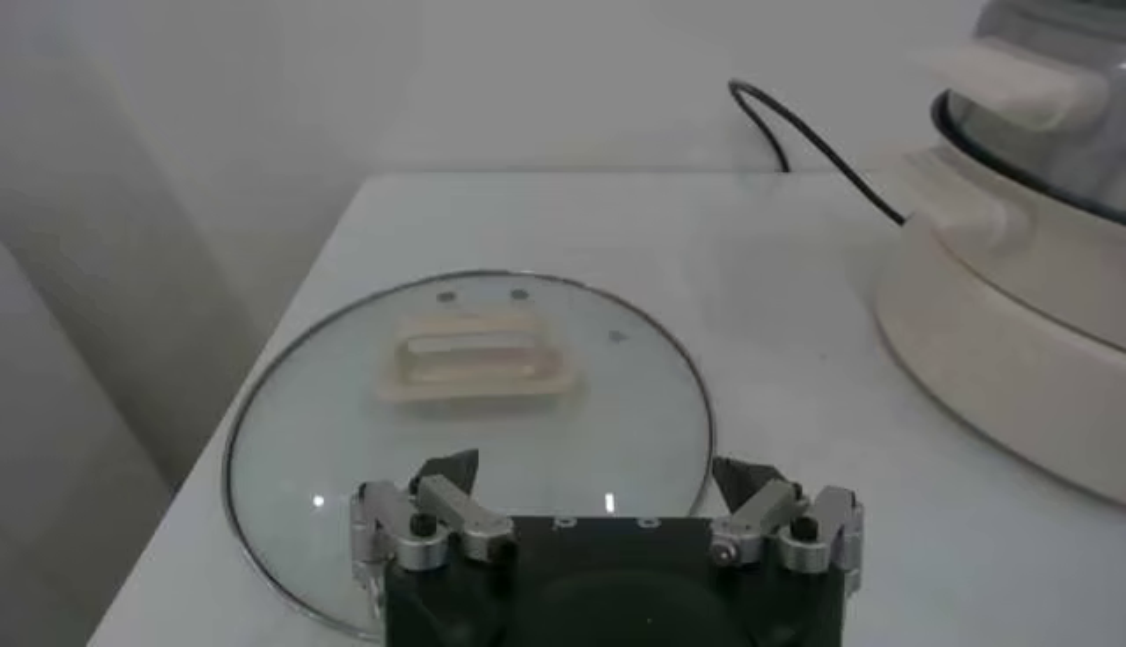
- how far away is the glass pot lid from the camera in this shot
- About 35.6 cm from the camera.
